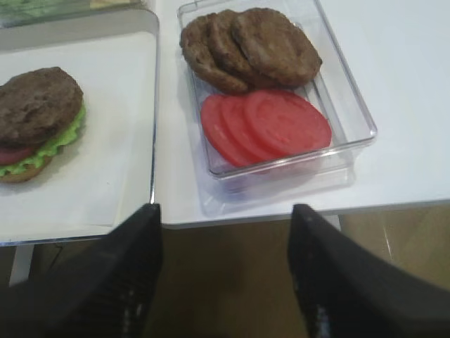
The gripper tips — how far from the meat patty seen at (275,46)? Answer in a sentence.
Distance from the claw tips to the meat patty seen at (275,46) is estimated at 232 mm.

